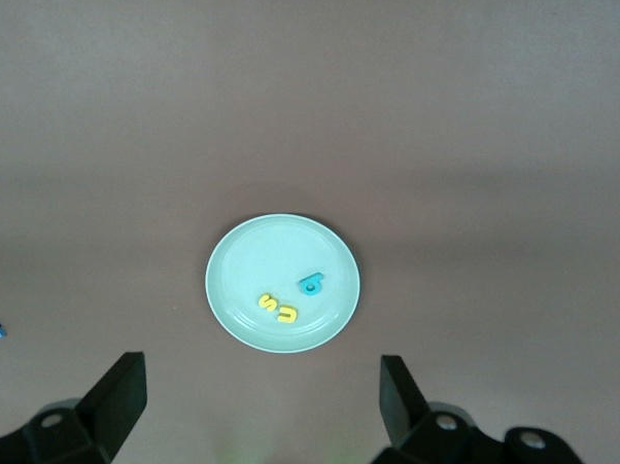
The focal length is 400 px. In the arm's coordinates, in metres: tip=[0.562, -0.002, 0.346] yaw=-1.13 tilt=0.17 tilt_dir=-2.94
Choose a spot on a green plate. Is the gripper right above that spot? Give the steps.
Green plate: at (271, 252)
Spot straight below the gripper: (291, 189)
Gap right in the image ≈ -0.028 m
Gap up in the image ≈ -0.083 m
Image right, in the arm's axes = (cos(yaw), sin(yaw)) = (cos(-1.13), sin(-1.13)) = (0.427, -0.904)
Image up, in the arm's axes = (-sin(yaw), cos(yaw)) = (0.904, 0.427)
Move = gap right * image right + gap up * image up = -0.028 * (0.427, -0.904) + (-0.083) * (0.904, 0.427) = (-0.087, -0.010) m
Target = tip + move = (0.562, -0.002) + (-0.087, -0.010) = (0.475, -0.012) m
Distance to move = sqrt((-0.087)^2 + (-0.010)^2) = 0.088 m
Lined up (within 0.02 m)? 0.088 >= 0.02, so no
